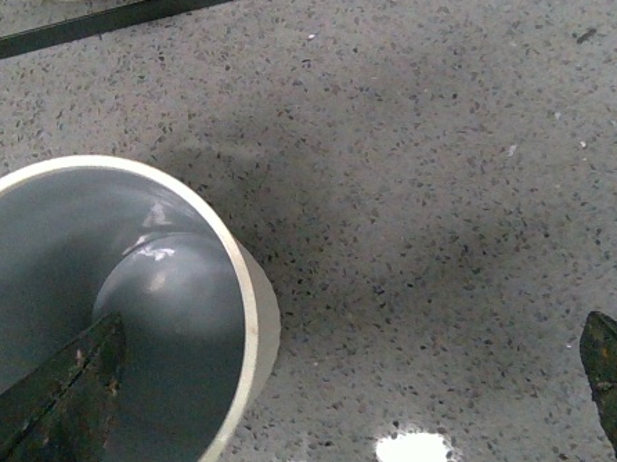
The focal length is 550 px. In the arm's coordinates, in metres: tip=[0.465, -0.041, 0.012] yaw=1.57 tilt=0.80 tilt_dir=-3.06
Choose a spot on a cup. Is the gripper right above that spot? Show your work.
Cup: pixel (74, 239)
Going straight down, the gripper lands at: (343, 341)
Offset right in the picture ≈ -0.082 m
Offset up in the picture ≈ 0.028 m
Picture right, in the arm's axes = (cos(yaw), sin(yaw)) = (cos(1.57), sin(1.57)) = (0.001, 1.000)
Picture up, in the arm's axes = (-sin(yaw), cos(yaw)) = (-1.000, 0.001)
Move = offset right × picture right + offset up × picture up = -0.082 × (0.001, 1.000) + 0.028 × (-1.000, 0.001) = (-0.028, -0.082) m
Target = tip + move = (0.465, -0.041) + (-0.028, -0.082) = (0.437, -0.123) m
Length of the move = √((-0.028)² + (-0.082)²) = 0.087 m
Lined up (within 0.02 m)? 0.087 ≥ 0.02, so no
